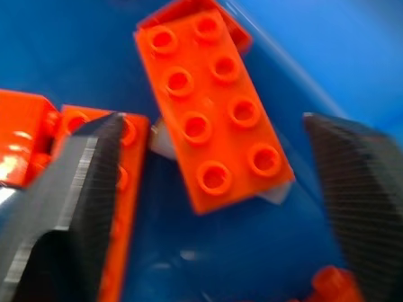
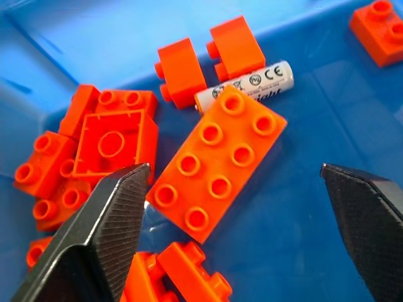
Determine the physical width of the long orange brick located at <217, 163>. Approx. 1.2 inches
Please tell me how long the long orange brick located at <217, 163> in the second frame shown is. Approx. 2.4 inches
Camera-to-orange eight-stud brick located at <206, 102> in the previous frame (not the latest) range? Approx. 4.3 inches
